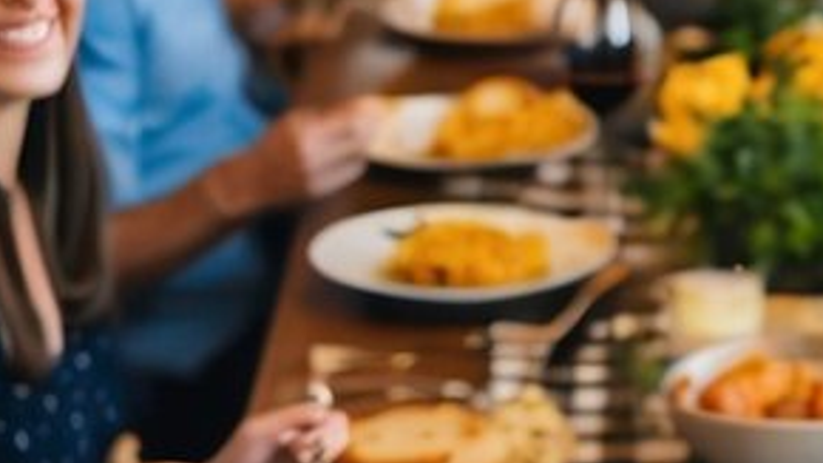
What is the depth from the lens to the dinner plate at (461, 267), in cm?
351.2
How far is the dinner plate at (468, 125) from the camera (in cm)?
397.5
